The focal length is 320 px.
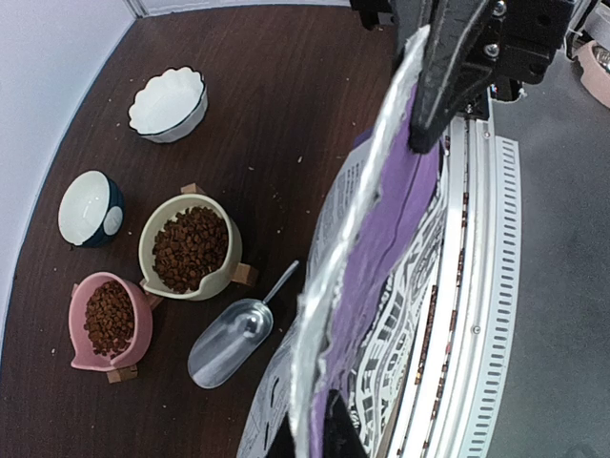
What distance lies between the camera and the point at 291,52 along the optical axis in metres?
0.49

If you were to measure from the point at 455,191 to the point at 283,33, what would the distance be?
1.339 ft

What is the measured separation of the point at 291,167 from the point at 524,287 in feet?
1.14

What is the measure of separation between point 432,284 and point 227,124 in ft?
1.21

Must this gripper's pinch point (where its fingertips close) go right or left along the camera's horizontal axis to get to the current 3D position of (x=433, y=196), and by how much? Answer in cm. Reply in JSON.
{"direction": "right", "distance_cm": 5.2}

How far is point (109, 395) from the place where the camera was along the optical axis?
0.36 metres

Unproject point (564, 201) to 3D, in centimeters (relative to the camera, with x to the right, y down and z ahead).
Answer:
(36.8, -5.4, 36.9)

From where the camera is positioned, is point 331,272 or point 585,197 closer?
point 331,272

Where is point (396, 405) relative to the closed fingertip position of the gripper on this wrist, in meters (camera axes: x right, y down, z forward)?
(0.096, 0.141, 0.238)

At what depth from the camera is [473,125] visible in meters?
0.41

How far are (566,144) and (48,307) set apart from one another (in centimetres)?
90.1

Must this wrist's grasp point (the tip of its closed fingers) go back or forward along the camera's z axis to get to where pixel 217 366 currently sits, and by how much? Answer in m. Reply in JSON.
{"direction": "forward", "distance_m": 0.211}

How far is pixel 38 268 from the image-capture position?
1.411ft

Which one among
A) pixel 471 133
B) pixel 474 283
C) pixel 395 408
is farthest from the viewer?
pixel 471 133

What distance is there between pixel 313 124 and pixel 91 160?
401 mm

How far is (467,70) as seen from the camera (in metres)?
0.11

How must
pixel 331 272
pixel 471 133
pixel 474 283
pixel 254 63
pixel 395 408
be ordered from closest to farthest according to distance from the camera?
pixel 331 272 < pixel 395 408 < pixel 474 283 < pixel 471 133 < pixel 254 63

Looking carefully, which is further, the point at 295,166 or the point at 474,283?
the point at 295,166

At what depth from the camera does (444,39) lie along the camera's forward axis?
2.94 inches

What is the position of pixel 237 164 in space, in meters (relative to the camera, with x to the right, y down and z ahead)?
(-0.106, -0.104, 0.433)

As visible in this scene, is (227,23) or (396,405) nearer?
(396,405)

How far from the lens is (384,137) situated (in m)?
0.07

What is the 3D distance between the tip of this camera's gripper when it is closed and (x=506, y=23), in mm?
165

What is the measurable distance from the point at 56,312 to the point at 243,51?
55.5 cm

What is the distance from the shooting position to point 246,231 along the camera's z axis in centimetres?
40.5

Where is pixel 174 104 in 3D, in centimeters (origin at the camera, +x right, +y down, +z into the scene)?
(-23.0, -22.2, 46.6)

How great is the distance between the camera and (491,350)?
0.33 m
